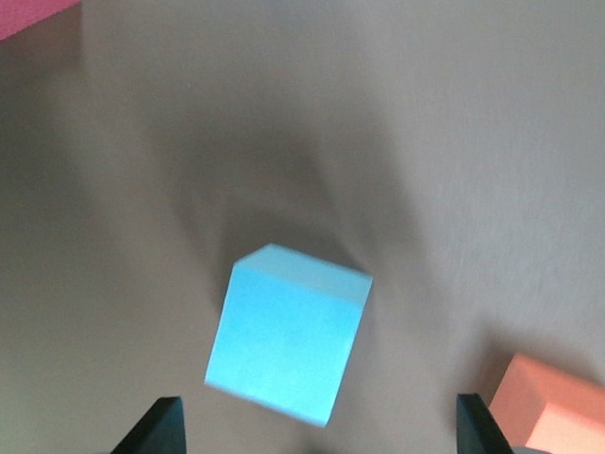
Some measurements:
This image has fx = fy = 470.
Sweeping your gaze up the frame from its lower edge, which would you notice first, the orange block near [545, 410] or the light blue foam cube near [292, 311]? the orange block
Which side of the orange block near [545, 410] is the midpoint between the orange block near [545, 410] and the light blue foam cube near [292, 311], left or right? left
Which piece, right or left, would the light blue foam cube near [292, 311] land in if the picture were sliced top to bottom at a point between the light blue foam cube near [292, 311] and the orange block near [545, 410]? left
